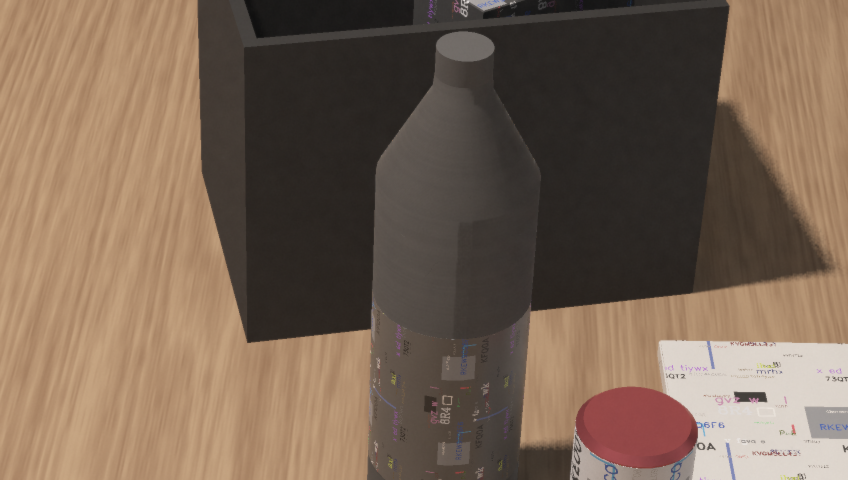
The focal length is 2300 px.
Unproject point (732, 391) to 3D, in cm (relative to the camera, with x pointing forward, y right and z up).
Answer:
(143.6, 19.2, -9.4)

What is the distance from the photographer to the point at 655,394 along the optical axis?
4.121 feet

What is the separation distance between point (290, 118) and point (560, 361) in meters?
0.242

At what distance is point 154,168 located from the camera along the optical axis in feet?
5.364

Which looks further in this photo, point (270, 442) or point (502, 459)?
point (270, 442)

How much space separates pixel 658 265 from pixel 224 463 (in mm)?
327

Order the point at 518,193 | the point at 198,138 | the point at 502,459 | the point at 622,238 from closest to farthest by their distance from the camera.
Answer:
the point at 518,193 → the point at 502,459 → the point at 622,238 → the point at 198,138

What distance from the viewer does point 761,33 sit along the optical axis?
1820 millimetres

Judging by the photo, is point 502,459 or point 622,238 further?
point 622,238

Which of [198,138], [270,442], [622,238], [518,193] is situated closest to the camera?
[518,193]

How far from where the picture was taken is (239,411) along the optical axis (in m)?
1.421

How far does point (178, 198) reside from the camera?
160.6 centimetres

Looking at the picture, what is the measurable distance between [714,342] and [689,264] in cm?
6.8

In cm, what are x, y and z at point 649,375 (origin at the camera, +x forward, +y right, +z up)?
(146.4, 14.3, -8.6)

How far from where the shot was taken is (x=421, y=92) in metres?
1.395

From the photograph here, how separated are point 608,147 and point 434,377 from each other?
263 mm

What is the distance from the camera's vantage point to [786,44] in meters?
1.807

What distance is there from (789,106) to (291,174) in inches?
19.11

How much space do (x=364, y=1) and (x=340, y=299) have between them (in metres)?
0.225

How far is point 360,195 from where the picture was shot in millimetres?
1429

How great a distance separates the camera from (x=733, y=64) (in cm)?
178.0

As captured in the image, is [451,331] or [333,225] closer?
[451,331]

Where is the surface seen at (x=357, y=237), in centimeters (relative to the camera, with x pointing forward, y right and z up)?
(144.7, -4.2, 0.2)
